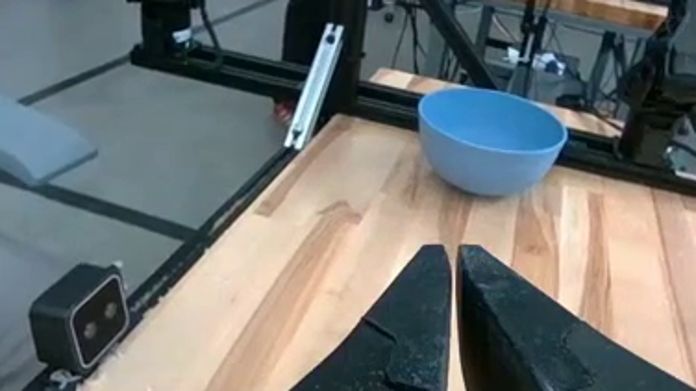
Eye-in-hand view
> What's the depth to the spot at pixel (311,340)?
Somewhere near 414 mm.
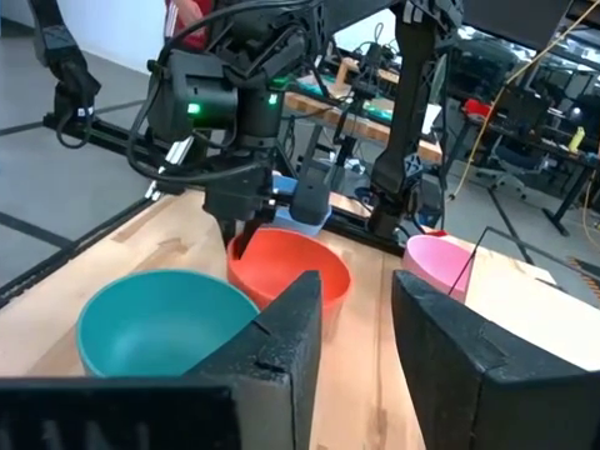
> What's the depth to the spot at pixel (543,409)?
Somewhere near 46 mm.
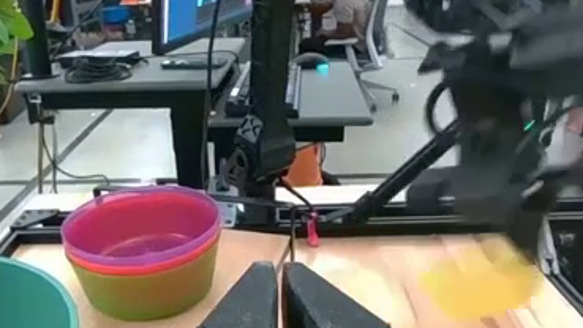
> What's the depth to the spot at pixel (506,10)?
Somewhere near 436 mm.
